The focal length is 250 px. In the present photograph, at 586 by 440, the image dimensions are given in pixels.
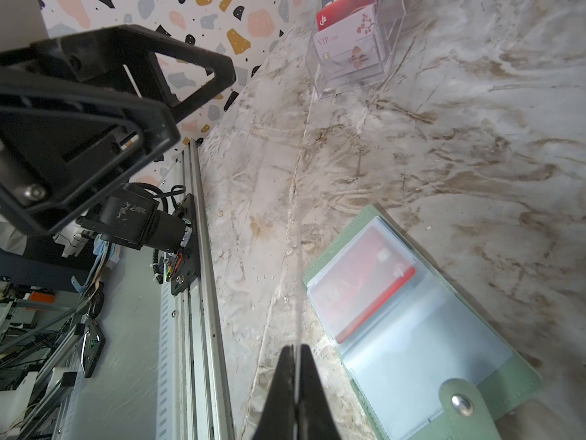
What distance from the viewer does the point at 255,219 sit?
0.36 m

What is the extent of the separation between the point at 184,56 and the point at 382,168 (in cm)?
19.3

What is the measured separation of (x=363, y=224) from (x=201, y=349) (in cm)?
26.7

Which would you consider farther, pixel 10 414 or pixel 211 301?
pixel 10 414

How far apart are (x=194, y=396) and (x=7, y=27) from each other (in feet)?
1.16

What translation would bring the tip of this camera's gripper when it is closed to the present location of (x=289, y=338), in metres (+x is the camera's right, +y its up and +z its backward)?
(-0.004, -0.063, -0.156)

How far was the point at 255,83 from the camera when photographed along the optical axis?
1.741 feet

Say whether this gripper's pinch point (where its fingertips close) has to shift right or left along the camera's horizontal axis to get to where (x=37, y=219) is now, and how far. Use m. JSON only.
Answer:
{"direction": "left", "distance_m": 0.113}

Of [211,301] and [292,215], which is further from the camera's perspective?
[211,301]

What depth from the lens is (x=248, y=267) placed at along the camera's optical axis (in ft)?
1.09

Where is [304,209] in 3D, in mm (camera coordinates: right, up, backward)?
(14, 12, -301)

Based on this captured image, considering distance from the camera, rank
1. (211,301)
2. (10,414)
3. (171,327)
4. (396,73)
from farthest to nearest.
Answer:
(10,414)
(171,327)
(211,301)
(396,73)

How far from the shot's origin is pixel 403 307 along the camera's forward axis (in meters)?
0.18

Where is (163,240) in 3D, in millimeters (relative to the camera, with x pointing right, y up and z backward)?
(-219, -32, -419)

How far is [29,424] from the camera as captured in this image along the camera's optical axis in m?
0.64

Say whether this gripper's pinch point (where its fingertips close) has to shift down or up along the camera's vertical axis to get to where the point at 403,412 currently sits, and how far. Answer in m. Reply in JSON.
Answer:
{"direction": "down", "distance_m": 0.071}

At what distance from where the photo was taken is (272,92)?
1.522 feet

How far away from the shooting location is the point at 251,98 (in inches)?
20.32

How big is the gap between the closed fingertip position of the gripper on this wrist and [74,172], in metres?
0.13

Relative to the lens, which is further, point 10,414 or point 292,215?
point 10,414

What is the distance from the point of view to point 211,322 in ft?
1.12

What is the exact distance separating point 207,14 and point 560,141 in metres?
0.62

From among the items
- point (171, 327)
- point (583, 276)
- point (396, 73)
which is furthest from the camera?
point (171, 327)

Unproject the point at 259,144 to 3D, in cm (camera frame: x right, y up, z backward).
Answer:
(-5.8, 12.2, -42.6)

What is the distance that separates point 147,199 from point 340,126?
309mm

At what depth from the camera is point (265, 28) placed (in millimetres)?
563

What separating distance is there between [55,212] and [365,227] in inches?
8.25
